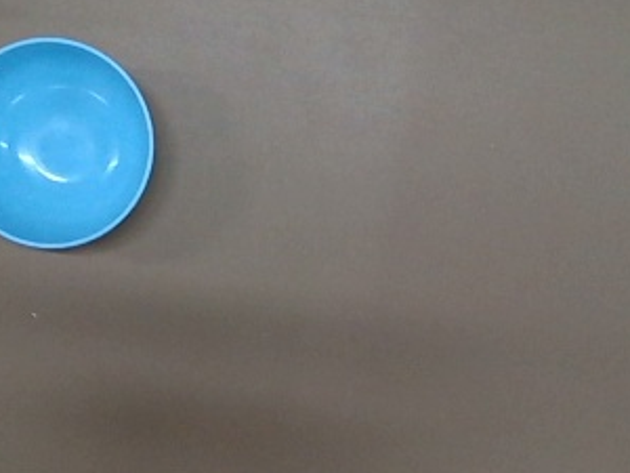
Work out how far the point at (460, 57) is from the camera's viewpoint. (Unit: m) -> 0.575m or so.
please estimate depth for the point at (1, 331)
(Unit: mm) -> 565mm or so.
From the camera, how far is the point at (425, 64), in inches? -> I'd estimate 22.6in.
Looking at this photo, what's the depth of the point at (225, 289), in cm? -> Its depth is about 57.6cm.
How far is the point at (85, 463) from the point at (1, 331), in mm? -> It's about 114mm.
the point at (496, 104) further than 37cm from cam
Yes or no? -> Yes
